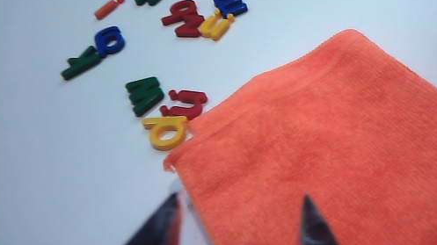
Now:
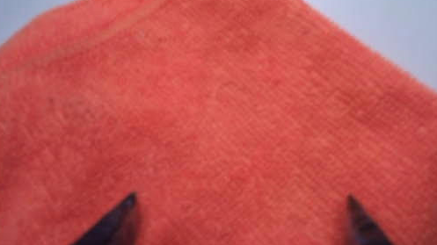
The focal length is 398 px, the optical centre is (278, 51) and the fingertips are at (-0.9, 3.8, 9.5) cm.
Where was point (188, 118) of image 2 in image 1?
[346, 137]
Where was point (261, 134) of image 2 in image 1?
[391, 149]
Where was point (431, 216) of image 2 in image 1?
out of view
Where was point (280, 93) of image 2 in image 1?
[402, 126]
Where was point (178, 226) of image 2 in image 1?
[346, 193]
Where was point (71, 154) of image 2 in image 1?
[288, 148]
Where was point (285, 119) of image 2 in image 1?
[405, 141]
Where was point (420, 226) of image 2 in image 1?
out of view
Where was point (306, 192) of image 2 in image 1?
[420, 180]
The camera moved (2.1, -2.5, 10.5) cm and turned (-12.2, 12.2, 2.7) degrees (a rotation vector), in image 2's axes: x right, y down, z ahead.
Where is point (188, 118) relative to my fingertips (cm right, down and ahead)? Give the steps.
Match in image 1: (346, 137)
Lens distortion: small
With the camera's turn undone = (346, 137) rotated by (12.2, -12.2, -2.7) degrees = (262, 49)
Shift in x = 262 − 188 = 74 px
Pixels from centre = 262 − 278 = -16 px
Depth = (focal length × move right − pixels from centre × move ahead) ÷ shift = (398 × 2.1 − (-16) × 10.5) ÷ 74 = (835.8 − (-168)) ÷ 74 = 1003.8 ÷ 74 = 13.6 cm
Right of the camera = (x − centre x) × depth ÷ focal length = (188 − 278) × 13.6 ÷ 398 = -3.1 cm
Down from the camera = (y − centre y) × depth ÷ focal length = (118 − 51) × 13.6 ÷ 398 = 2.3 cm
Offset = (right, down, depth) − fingertips = (-3.1, 2.3, 13.6) − (-0.9, 3.8, 9.5) = (-2.2, -1.5, 4.1) cm
Between the fingers? no
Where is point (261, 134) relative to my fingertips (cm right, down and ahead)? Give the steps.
Match in image 1: (391, 149)
Lens distortion: small
With the camera's turn undone = (391, 149) rotated by (12.2, -12.2, -2.7) degrees = (304, 57)
Shift in y = 57 − 134 = -77 px
Pixels from centre = 57 − 51 = 6 px
Depth = (focal length × move down − pixels from centre × move ahead) ÷ shift = (398 × (-2.5) − 6 × 10.5) ÷ (-77) = (-995 − 63) ÷ (-77) = -1058 ÷ (-77) = 13.7 cm
Right of the camera = (x − centre x) × depth ÷ focal length = (261 − 278) × 13.7 ÷ 398 = -0.6 cm
Down from the camera = (y − centre y) × depth ÷ focal length = (134 − 51) × 13.7 ÷ 398 = 2.9 cm
Offset = (right, down, depth) − fingertips = (-0.6, 2.9, 13.7) − (-0.9, 3.8, 9.5) = (0.3, -0.9, 4.2) cm
Between the fingers? no
